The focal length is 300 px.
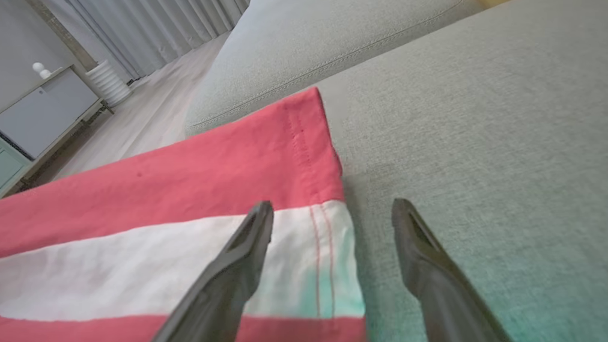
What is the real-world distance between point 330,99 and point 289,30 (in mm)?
366

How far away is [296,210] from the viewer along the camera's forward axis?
0.412ft

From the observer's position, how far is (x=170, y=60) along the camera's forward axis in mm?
3549

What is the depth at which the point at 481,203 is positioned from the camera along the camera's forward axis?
0.122m

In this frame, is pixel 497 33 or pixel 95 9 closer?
pixel 497 33

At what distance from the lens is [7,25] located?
2524 millimetres

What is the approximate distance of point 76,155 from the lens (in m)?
2.289

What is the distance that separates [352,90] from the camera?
0.841ft

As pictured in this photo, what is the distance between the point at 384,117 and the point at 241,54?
1.567 ft

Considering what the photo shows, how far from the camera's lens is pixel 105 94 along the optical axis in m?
2.931

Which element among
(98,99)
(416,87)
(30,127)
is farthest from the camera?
(98,99)

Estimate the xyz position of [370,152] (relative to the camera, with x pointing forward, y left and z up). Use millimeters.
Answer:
(178, -40, 11)

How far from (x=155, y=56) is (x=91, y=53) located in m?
0.607

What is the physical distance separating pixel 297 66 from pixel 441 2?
0.238 metres

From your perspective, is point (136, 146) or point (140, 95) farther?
point (140, 95)

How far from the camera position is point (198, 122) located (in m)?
0.532

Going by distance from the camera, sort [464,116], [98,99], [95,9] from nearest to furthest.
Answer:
[464,116]
[98,99]
[95,9]

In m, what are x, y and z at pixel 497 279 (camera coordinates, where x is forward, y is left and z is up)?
(0.099, -0.070, -0.039)

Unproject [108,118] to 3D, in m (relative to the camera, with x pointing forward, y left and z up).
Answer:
(2.745, 1.719, 0.458)

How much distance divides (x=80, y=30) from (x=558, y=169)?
4.166 metres

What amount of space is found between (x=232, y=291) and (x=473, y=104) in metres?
0.170

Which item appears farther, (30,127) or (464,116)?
(30,127)

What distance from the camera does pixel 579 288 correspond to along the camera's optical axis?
0.282 feet
